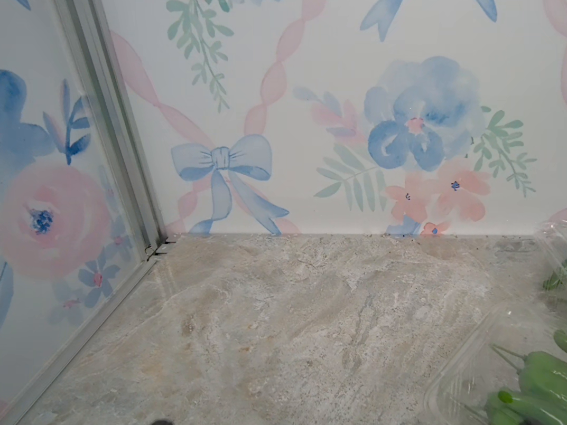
Report the depth value at point x=90, y=23.
(1) 0.459 m
(2) 0.786 m
(1) 0.459 m
What's the z-distance of point x=490, y=201 from the camera?
(1) 2.244 m
(2) 0.791 m
(3) 0.470 m
(4) 1.332 m
(3) 0.470 m
whats closer to the camera point x=411, y=268 or point x=40, y=421
(1) point x=40, y=421
(2) point x=411, y=268
(1) point x=40, y=421
depth check: point x=494, y=144 vs point x=326, y=303, which is farther
(1) point x=326, y=303
(2) point x=494, y=144
(2) point x=494, y=144
Work out how far point x=358, y=18 is from the camera's viewpoint.
(1) 0.419 m
(2) 0.860 m
(1) 0.419 m
Could you work out the distance between point x=40, y=421 and point x=90, y=23?
(1) 0.212 m
(2) 0.064 m
(3) 0.385 m
(4) 0.117 m
(3) 0.385 m
